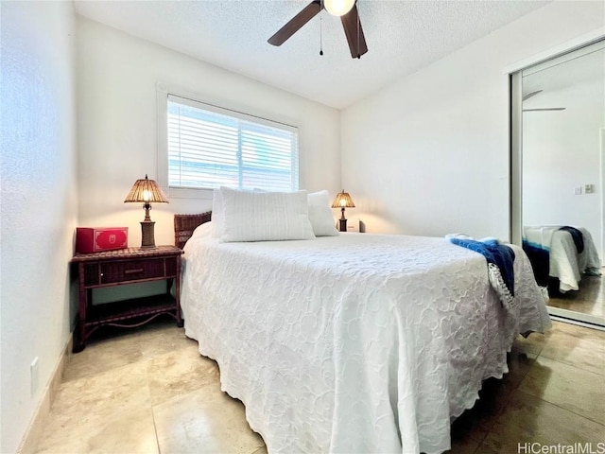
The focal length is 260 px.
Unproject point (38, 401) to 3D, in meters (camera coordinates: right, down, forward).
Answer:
(-1.07, 0.71, 1.04)

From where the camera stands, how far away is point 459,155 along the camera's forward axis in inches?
106

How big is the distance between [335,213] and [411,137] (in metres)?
1.44

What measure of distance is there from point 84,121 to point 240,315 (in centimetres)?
216

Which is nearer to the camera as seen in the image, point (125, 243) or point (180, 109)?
point (125, 243)

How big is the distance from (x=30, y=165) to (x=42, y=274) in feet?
1.58

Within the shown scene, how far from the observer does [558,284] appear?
2254mm

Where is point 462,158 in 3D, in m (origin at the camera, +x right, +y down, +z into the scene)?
(1.67, -0.71, 2.68)

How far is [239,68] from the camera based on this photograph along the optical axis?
2865 millimetres

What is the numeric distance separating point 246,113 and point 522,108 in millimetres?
2756

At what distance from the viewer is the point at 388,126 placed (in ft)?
11.1

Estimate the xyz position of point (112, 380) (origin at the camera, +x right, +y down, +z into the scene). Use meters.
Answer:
(-1.04, 0.85, 1.42)

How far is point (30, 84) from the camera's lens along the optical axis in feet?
3.49

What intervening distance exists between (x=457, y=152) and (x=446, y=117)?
0.41 m

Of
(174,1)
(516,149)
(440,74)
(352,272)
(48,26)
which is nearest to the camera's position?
(352,272)

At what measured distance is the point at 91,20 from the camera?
2174 millimetres

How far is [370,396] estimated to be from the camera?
2.42 ft

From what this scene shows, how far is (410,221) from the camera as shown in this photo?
3.16 metres

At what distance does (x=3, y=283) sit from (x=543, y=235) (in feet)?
11.2

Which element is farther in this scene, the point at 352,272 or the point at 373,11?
the point at 373,11

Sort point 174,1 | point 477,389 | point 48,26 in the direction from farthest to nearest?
point 174,1, point 48,26, point 477,389

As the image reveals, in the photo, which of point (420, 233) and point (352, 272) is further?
point (420, 233)

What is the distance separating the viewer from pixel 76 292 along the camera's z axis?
1.97 meters
